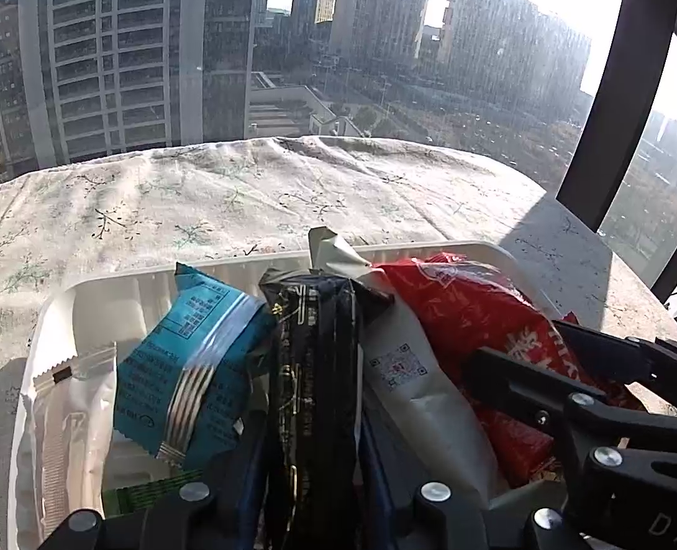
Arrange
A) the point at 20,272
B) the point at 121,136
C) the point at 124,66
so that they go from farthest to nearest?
the point at 121,136 > the point at 124,66 > the point at 20,272

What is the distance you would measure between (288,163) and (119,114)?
0.217m

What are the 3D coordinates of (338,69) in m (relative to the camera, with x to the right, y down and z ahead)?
(0.004, -0.258, 0.427)

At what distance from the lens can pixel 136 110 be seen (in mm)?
368

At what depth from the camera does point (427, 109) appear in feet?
1.641

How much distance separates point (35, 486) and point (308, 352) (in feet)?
0.343

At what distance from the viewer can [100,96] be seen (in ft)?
1.113

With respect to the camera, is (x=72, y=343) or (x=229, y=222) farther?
(x=229, y=222)

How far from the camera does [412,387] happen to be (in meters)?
0.127

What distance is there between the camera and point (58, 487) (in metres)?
0.079

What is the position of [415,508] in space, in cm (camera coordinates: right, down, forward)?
(1.7, 4.9, 6.8)

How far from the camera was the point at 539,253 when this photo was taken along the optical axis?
1.036 feet

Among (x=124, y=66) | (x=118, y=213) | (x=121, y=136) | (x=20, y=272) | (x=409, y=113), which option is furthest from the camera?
(x=409, y=113)

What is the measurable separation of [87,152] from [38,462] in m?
0.408

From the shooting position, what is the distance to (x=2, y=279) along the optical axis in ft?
0.631

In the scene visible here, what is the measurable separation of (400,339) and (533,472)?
71 mm

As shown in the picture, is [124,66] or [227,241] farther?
[124,66]

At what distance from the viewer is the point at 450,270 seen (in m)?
0.157

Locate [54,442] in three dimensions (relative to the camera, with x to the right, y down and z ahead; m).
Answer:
(-0.092, 0.052, 0.090)

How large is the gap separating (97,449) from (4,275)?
0.204m

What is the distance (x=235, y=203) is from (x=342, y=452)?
0.241 meters

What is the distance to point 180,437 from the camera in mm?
110
